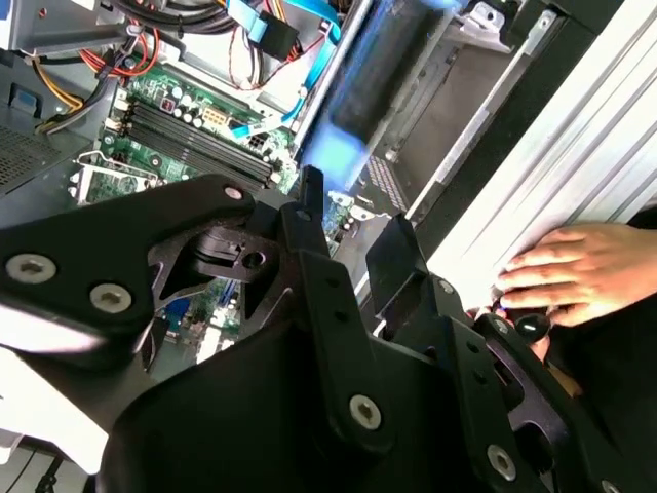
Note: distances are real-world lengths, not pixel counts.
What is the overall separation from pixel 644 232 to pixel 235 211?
0.476 m

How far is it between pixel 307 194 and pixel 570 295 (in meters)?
0.389

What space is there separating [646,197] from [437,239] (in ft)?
1.048

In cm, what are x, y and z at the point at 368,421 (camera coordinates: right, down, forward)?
(0.7, 2.8, 6.5)

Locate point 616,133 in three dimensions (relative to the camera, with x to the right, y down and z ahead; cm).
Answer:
(27.8, -10.7, 38.5)

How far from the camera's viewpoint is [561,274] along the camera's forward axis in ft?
1.368

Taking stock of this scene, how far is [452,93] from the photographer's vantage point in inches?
12.46

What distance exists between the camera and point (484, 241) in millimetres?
443

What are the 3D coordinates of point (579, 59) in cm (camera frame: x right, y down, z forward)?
(12.2, -8.9, 19.3)

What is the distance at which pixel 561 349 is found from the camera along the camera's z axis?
0.633m

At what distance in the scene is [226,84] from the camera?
0.350 metres

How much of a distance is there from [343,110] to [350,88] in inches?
0.46

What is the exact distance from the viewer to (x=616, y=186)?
16.17 inches

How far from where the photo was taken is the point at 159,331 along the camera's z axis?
40.9 centimetres

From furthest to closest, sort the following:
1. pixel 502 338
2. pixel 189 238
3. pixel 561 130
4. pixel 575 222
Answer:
pixel 575 222 → pixel 561 130 → pixel 502 338 → pixel 189 238

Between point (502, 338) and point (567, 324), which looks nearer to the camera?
point (502, 338)

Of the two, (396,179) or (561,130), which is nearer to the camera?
(396,179)

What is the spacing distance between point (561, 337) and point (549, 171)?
33.4 cm

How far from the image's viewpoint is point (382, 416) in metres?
0.067

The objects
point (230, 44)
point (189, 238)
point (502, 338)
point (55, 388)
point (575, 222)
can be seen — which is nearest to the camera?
point (55, 388)

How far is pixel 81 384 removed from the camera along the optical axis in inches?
2.46

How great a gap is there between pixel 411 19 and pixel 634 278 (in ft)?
1.230

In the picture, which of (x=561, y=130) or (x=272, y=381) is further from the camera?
(x=561, y=130)
